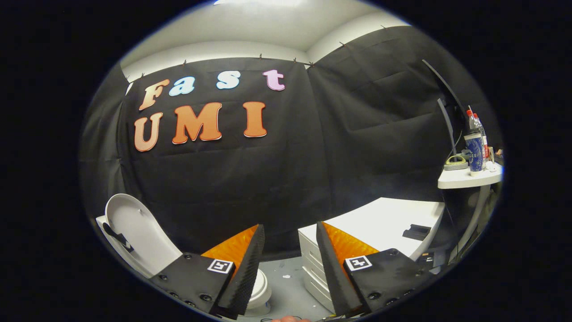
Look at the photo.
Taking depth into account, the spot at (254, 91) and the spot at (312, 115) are 0.587 meters apart.
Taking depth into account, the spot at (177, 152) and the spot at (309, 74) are 1.540 meters apart.
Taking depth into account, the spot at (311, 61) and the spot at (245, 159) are 1.566 meters apart.
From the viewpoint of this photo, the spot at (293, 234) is 1.173 meters away.
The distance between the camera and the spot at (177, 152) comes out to 0.872 meters.
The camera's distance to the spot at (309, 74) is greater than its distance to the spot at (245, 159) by 0.220 meters.
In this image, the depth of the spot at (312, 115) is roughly 1.250 meters.
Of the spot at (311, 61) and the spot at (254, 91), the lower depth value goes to the spot at (254, 91).
